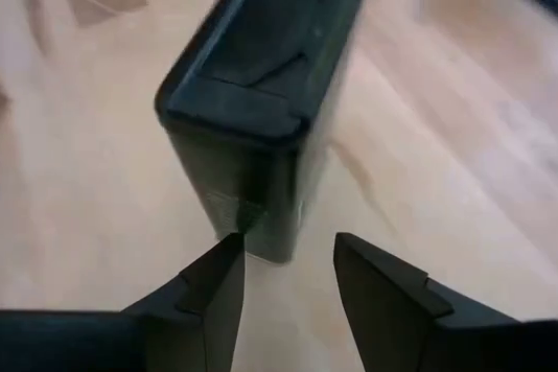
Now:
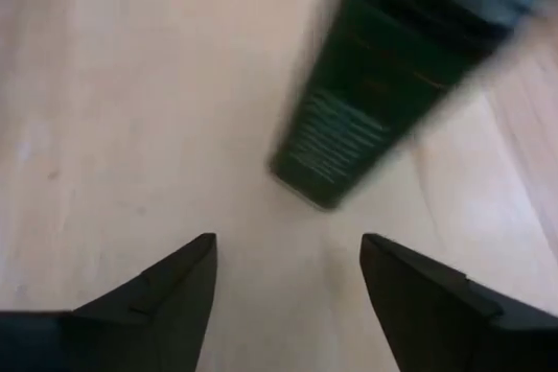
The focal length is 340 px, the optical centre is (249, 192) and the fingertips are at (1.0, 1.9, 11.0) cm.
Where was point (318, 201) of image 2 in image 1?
[272, 259]
